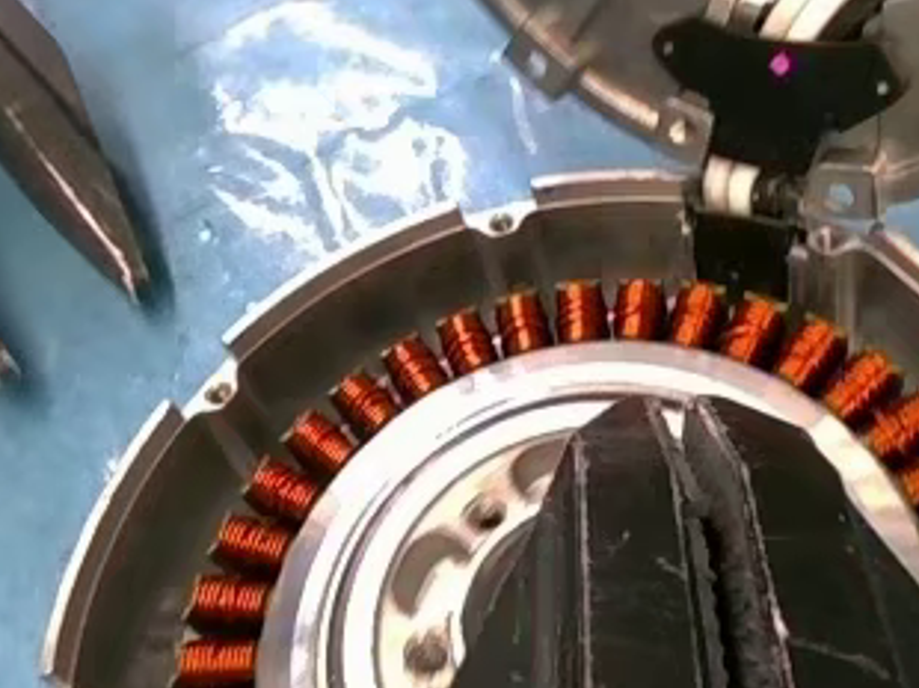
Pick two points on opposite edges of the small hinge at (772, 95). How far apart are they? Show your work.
Physical size ≈ 1.4 cm
Opposite edges: (761, 179), (780, 41)
Size in pixels = √((780 − 761)² + (179 − 41)²) = 139 px
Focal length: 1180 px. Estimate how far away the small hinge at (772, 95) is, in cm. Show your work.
Depth = focal length × physical size / size in pixels = 1180 × 1.4 / 139 = 11.9 cm
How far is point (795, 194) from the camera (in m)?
0.115
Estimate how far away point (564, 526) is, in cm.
7.8
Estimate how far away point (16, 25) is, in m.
0.172
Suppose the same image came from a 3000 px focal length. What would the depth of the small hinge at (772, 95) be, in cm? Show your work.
Depth = focal length × physical size / size in pixels = 3000 × 1.4 / 139 = 30.2 cm
